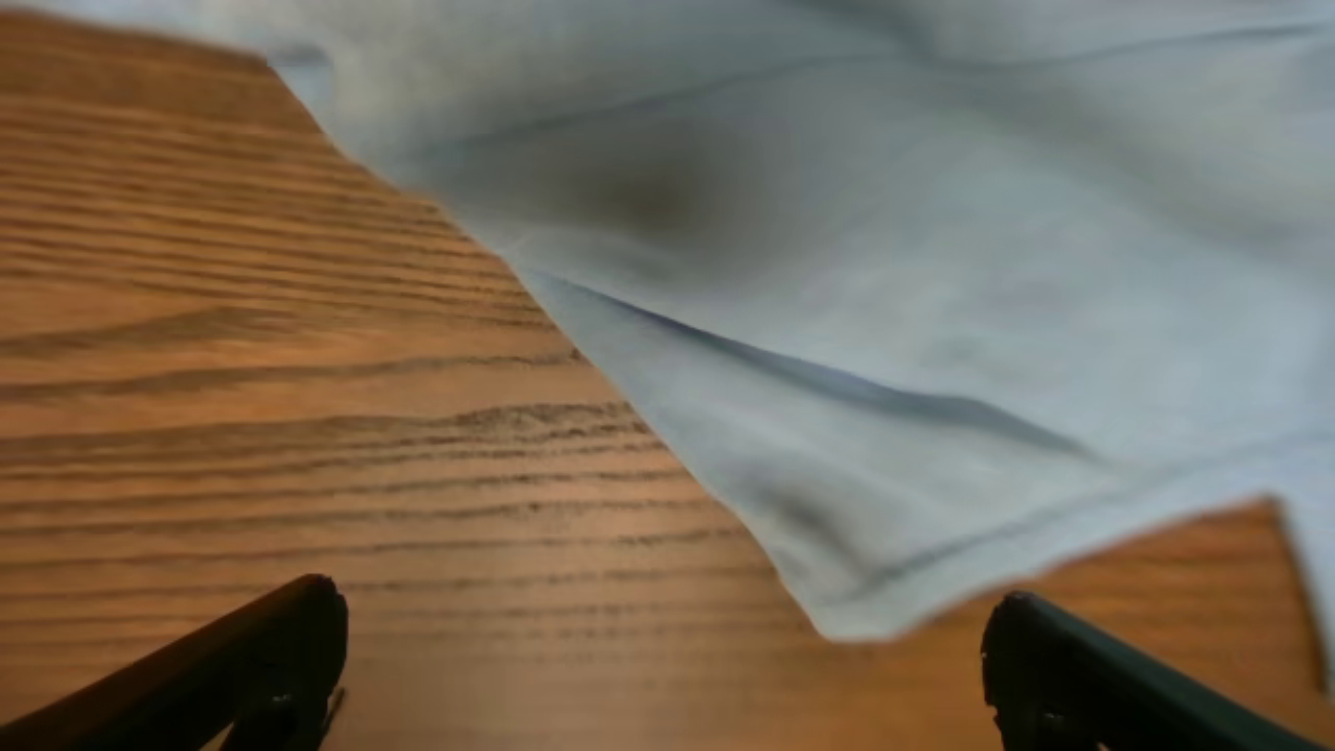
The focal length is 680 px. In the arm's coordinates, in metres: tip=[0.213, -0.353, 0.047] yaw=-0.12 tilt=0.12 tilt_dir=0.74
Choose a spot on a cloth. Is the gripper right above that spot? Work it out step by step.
Cloth: at (920, 232)
Going straight down, the gripper lands at: (645, 445)
Error right in the picture ≈ 0.052 m
Error up in the picture ≈ 0.047 m
Picture right, in the arm's axes = (cos(yaw), sin(yaw)) = (cos(-0.12), sin(-0.12)) = (0.993, -0.120)
Picture up, in the arm's axes = (-sin(yaw), cos(yaw)) = (0.120, 0.993)
Move = error right × picture right + error up × picture up = 0.052 × (0.993, -0.120) + 0.047 × (0.120, 0.993) = (0.057, 0.040) m
Goal = tip + move = (0.213, -0.353) + (0.057, 0.040) = (0.270, -0.313) m
Distance to move = √(0.057² + 0.040²) = 0.070 m
Lined up (within 0.02 m)? 0.070 ≥ 0.02, so no
